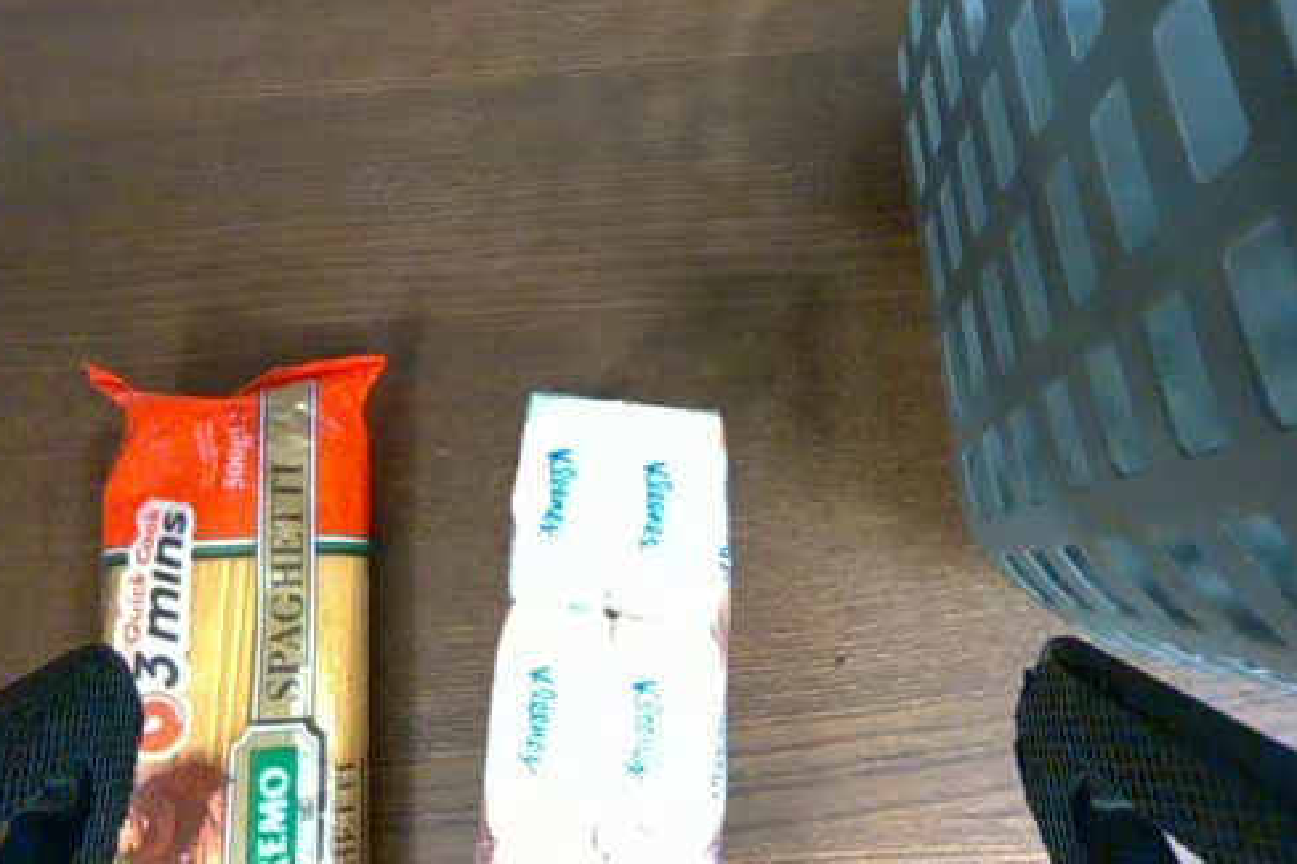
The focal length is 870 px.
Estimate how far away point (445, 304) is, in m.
0.32
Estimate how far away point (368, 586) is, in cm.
27.4
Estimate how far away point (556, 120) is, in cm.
33.5
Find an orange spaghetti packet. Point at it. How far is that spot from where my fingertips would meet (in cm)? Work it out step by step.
Where the fingertips would meet: pixel (597, 694), depth ≈ 9.5 cm
Orange spaghetti packet: pixel (237, 490), depth ≈ 25.9 cm
Forward = object depth − fingertip depth = 25.9 − 9.5 = 16.4 cm
Right of the fingertips ≈ -11.0 cm
Down from the fingertips ≈ -0.3 cm
Total distance = √(forward² + right² + down²) = √(16.4² + (-11.0)² + (-0.3)²) = 19.7 cm
